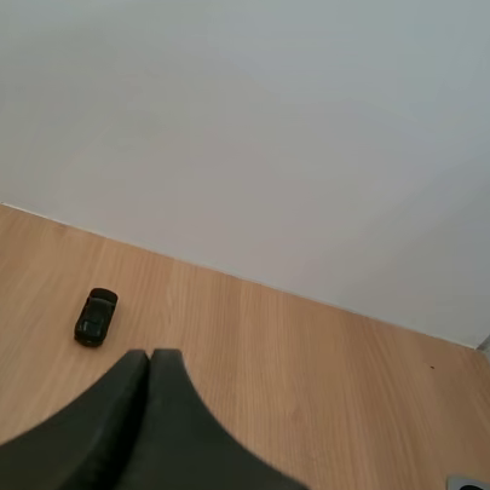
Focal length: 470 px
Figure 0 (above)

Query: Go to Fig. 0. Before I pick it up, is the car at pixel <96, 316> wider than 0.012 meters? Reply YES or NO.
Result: YES
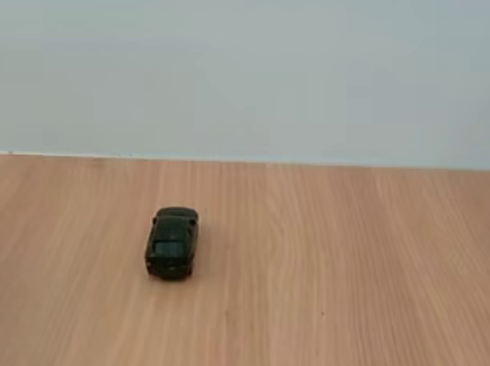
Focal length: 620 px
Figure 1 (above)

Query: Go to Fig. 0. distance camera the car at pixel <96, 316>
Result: Roughly 0.417 meters from the viewpoint.
